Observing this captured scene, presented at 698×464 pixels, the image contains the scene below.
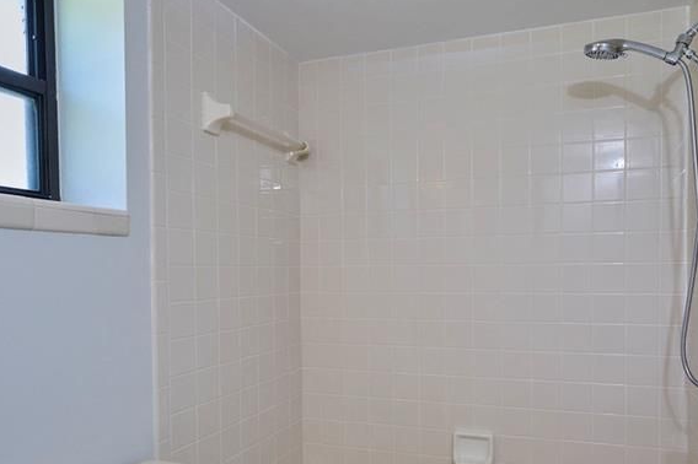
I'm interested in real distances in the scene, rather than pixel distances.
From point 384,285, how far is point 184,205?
0.87 m

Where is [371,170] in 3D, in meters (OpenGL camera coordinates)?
(0.11, 0.26, -2.13)

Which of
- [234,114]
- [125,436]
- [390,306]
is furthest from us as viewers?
[390,306]

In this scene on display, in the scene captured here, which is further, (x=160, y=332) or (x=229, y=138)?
(x=229, y=138)

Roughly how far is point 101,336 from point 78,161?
492 millimetres

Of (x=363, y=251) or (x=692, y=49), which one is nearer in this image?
(x=692, y=49)

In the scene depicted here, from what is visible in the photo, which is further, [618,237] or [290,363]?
[290,363]

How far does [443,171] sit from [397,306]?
23.5 inches

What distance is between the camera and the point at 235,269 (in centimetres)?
180

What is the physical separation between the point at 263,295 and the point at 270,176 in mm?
480

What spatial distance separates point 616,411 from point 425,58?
5.22 feet

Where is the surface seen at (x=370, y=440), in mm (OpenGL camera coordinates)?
(103, -911, -2041)

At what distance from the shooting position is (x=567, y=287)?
1767 millimetres

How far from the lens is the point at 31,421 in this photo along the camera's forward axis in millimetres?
1143

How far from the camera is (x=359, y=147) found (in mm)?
2153

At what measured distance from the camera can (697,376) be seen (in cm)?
147

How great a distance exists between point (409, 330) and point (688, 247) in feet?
3.60

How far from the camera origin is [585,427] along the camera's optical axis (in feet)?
5.56

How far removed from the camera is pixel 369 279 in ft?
6.89

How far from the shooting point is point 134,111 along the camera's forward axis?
1.46 metres

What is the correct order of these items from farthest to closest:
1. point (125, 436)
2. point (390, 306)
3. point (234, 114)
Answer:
1. point (390, 306)
2. point (234, 114)
3. point (125, 436)

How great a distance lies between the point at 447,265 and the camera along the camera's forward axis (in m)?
1.97

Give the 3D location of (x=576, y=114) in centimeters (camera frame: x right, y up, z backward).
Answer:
(87, 44, -179)
